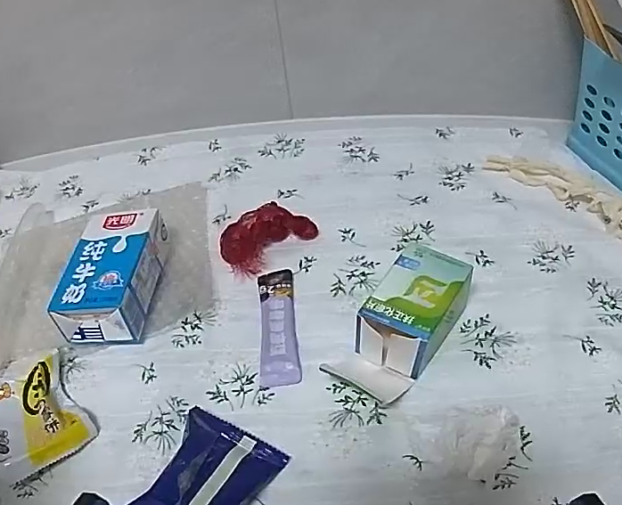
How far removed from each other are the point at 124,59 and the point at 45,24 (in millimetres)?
105

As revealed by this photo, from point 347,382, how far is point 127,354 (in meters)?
0.168

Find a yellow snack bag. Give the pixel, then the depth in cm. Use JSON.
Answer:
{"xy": [33, 416], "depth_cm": 34.9}

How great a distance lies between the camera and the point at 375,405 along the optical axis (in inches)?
13.30

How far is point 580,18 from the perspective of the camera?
1.438 ft

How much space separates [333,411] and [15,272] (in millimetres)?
348

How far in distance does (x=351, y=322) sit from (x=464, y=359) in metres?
0.085

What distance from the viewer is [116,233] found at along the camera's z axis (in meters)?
0.425

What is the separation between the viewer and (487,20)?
0.505 meters

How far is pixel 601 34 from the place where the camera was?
442mm

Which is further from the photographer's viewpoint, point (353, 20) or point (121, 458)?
point (353, 20)

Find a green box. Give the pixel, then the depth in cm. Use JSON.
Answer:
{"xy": [416, 309], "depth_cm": 33.2}

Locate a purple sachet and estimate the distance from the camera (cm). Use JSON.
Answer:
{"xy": [280, 329], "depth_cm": 38.8}

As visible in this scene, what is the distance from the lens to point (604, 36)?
0.439m

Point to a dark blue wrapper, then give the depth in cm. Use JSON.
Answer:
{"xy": [207, 483], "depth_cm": 28.3}

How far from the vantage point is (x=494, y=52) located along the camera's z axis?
1.732 ft

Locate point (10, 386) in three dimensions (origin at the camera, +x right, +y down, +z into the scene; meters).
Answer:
(-0.231, 0.093, 0.366)

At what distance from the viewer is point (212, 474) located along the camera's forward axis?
291 millimetres

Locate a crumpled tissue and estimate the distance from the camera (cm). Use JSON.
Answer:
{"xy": [474, 443], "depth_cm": 30.9}

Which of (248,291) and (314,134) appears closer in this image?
(248,291)

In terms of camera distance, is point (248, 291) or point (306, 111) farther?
point (306, 111)

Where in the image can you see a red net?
[266, 231]

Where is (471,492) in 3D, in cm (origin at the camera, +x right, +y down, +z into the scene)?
(9.3, 13.7, 28.6)
